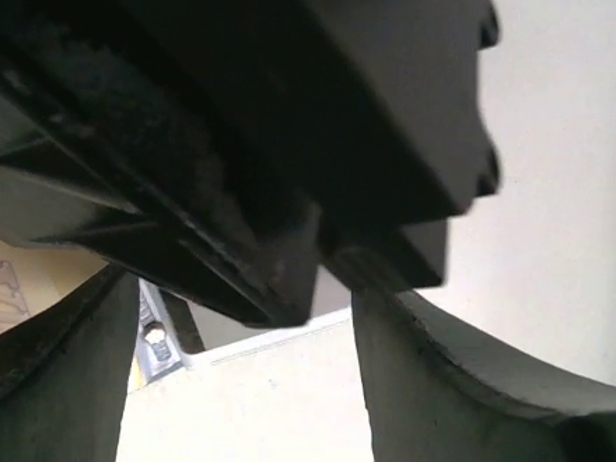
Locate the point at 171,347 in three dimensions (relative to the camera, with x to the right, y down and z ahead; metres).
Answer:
(-0.040, 0.034, 0.174)

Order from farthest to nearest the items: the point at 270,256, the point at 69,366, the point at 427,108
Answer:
the point at 69,366, the point at 270,256, the point at 427,108

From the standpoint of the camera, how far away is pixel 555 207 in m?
0.219

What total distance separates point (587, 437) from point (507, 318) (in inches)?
7.45

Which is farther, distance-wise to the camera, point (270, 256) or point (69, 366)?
point (69, 366)

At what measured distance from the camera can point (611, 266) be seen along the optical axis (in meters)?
0.244

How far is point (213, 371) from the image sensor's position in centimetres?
18.5

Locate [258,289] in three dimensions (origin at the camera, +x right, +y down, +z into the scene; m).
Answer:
(-0.006, 0.007, 0.069)

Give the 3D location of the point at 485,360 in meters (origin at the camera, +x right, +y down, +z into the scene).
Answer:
(0.025, 0.018, 0.089)

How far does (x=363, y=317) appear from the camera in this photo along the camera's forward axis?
0.134 metres

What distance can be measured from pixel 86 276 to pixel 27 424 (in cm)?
7.6

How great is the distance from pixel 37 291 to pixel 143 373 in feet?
0.148

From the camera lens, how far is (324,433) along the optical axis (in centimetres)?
21.5

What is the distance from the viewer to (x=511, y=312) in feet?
0.757

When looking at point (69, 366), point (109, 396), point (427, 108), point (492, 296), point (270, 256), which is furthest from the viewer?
point (492, 296)

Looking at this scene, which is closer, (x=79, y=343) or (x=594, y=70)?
(x=79, y=343)

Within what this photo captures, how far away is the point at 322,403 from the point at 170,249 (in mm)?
141

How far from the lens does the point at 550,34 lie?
0.190 m

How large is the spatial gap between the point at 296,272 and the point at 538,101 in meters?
0.153

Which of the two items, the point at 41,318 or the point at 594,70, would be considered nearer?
the point at 41,318

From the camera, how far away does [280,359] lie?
7.63 inches

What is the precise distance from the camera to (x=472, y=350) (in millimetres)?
93

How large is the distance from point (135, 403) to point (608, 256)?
0.182 meters
